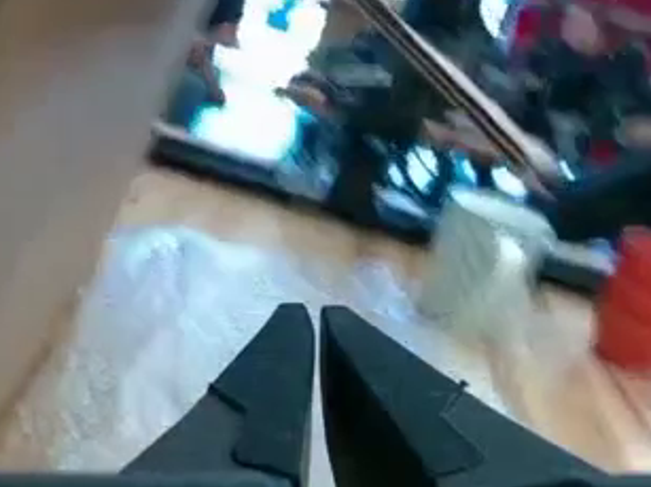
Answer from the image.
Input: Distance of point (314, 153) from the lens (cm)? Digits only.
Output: 77.5
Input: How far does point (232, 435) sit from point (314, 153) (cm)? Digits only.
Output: 72.1
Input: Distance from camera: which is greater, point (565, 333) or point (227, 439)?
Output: point (565, 333)
